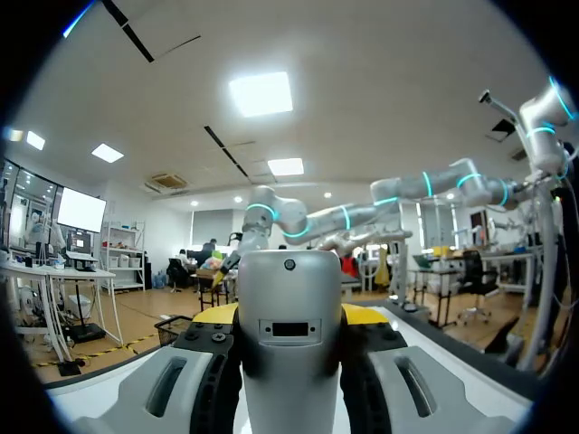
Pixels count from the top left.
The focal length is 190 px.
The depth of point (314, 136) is 258.4 centimeters.
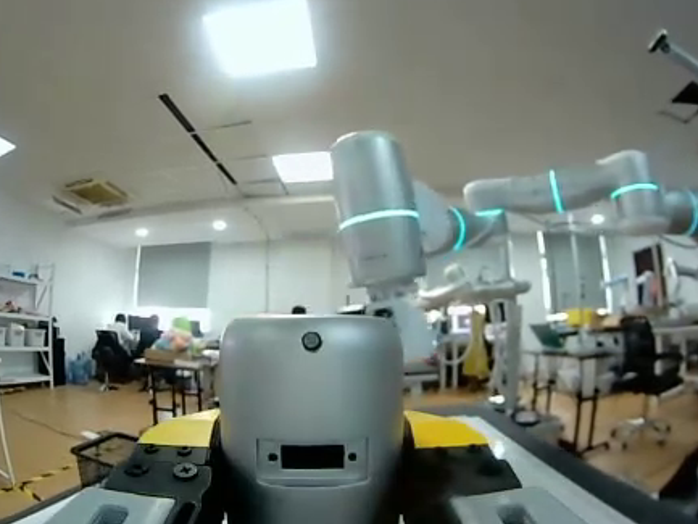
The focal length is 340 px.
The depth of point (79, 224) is 400.4 centimeters.
